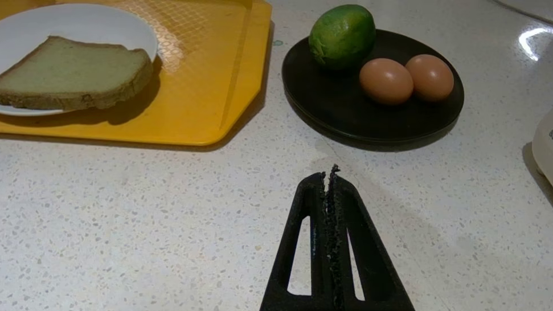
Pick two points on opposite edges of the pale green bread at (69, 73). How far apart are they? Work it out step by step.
Actual size ≈ 14.3 cm
Endpoints: (5, 71), (151, 76)
Size in the image = sqrt((151 - 5)^2 + (76 - 71)^2) = 146 px
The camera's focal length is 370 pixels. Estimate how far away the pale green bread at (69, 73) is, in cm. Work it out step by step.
Distance = focal length * actual size / size in the image = 370 * 14.3 / 146 = 36.2 cm
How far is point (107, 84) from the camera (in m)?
0.35
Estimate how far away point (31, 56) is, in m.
0.38
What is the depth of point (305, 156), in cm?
35.8
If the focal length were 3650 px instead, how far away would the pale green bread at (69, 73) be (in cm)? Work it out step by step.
Distance = focal length * actual size / size in the image = 3650 * 14.3 / 146 = 357.5 cm
